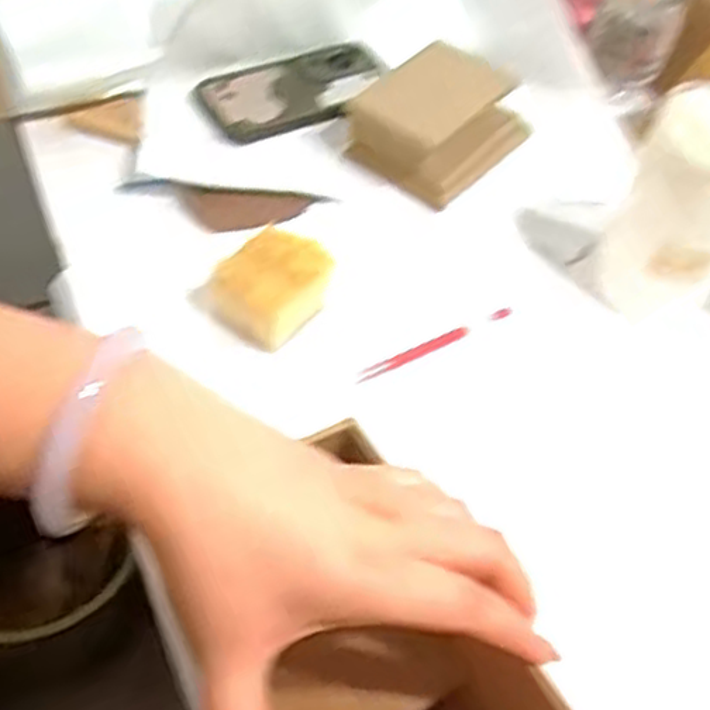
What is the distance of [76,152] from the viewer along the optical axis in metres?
0.667

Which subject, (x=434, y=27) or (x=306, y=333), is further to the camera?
(x=434, y=27)

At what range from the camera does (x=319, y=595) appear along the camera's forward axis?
0.328 m

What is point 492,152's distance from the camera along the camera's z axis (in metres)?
0.714

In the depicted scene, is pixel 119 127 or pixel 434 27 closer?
pixel 119 127

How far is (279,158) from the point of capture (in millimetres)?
689

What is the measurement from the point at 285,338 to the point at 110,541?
56.4 cm

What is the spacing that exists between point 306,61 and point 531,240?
0.250 m

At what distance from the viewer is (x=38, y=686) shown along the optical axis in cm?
106.7

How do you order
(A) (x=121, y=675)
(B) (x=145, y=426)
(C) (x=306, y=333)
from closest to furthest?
(B) (x=145, y=426) → (C) (x=306, y=333) → (A) (x=121, y=675)

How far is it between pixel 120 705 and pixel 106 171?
713mm

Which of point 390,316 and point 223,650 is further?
point 390,316

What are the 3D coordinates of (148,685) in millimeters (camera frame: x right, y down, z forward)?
(-250, 399, 1094)

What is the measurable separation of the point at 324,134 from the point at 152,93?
0.144 metres

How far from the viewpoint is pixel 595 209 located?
0.707 m

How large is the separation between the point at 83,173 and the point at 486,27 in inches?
15.47

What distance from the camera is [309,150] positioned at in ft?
2.310

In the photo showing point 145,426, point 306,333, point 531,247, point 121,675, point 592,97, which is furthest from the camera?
point 121,675

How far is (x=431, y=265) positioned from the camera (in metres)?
0.638

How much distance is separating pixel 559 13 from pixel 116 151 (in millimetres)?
419

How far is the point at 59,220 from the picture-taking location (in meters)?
0.631

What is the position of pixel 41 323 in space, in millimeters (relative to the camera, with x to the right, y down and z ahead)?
(-124, -13, 350)

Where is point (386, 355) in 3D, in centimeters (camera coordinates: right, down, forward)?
(2.0, 0.0, 58.7)
